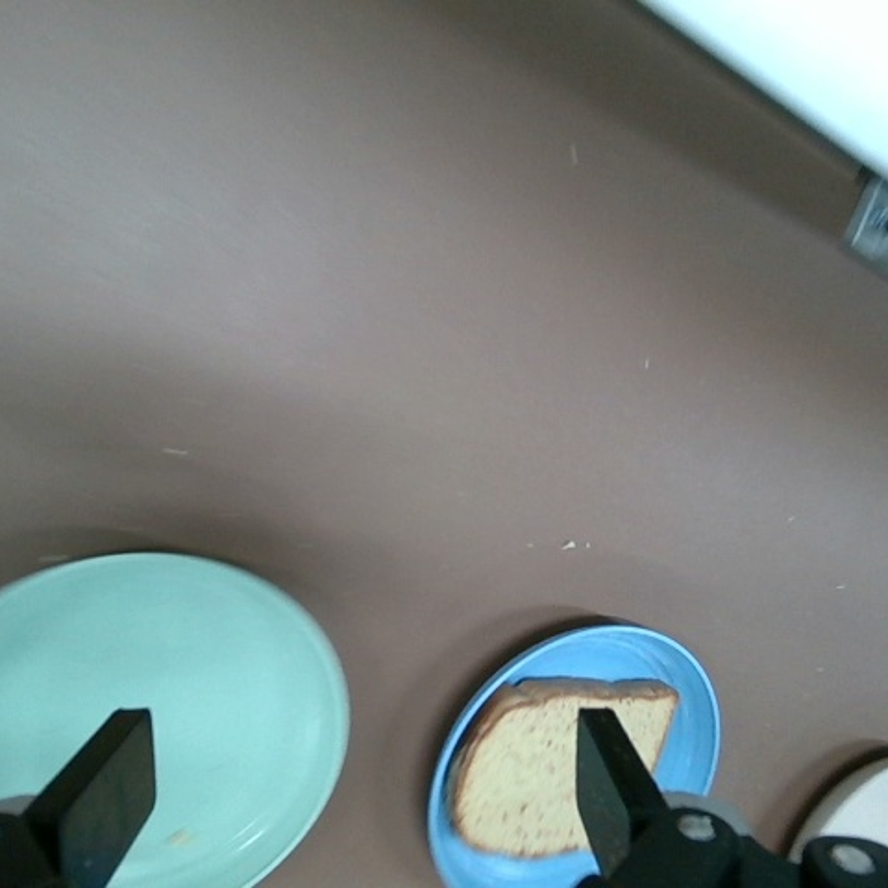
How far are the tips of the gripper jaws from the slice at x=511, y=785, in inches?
My estimate: 10.8 inches.

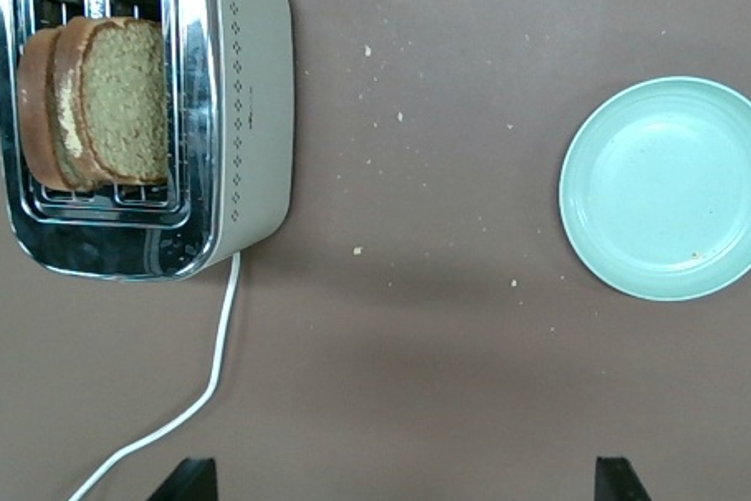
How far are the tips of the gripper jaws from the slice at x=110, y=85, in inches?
My estimate: 13.5 inches.

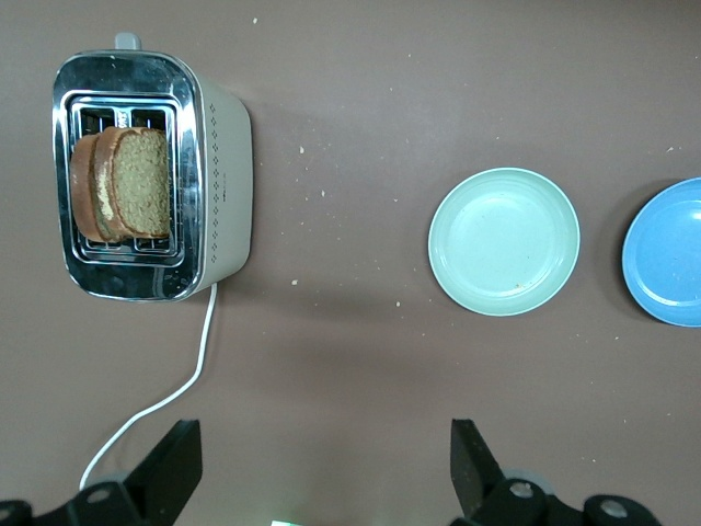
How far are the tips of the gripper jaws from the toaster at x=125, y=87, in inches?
My estimate: 15.6 inches.

